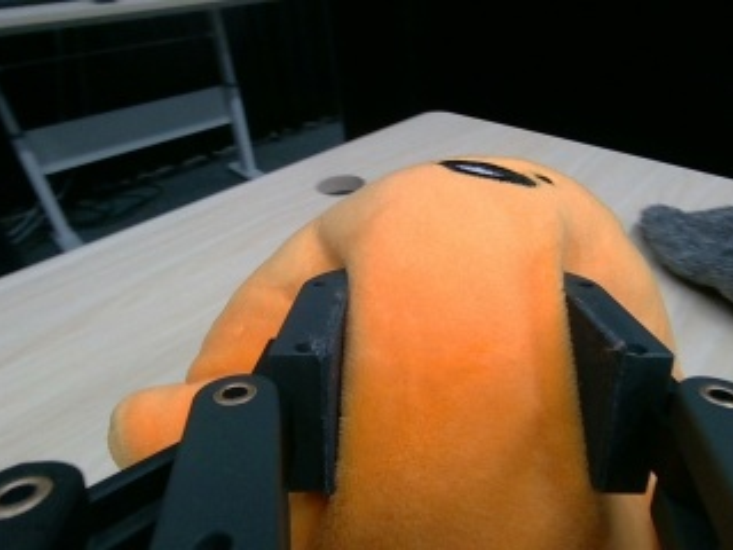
Let me check the distance from the plush @ (456,255) to the surface at (257,205). Roughly is fine. 17 inches
Which has the larger depth value, the surface at (308,390) or the surface at (257,205)? the surface at (257,205)
Estimate the distance from the camera to the plush @ (456,255). Roughly is fine. 4 inches
